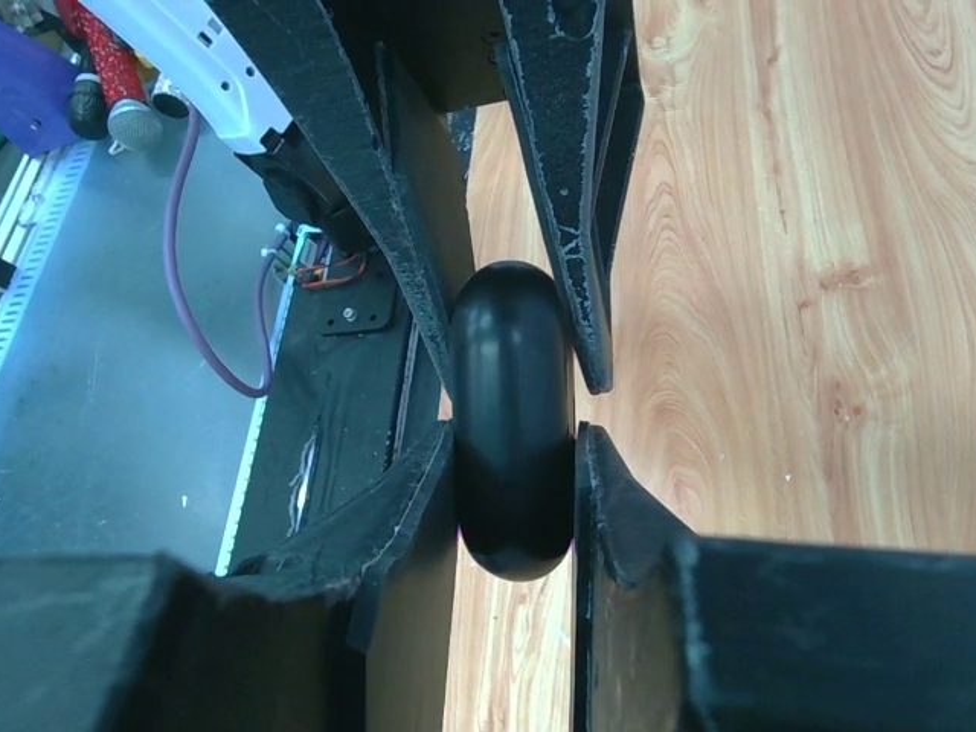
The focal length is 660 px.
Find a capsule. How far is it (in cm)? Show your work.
Pixel: (511, 343)
Edges: (508, 262), (517, 579)
Span in pixels = sqrt((517 - 508)^2 + (579 - 262)^2) = 317 px
Actual span: about 6.3 cm
Depth = focal length * actual span / span in pixels = 660 * 6.3 / 317 = 13.1 cm
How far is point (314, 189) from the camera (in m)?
0.46
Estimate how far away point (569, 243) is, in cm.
12.7
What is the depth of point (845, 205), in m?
0.45
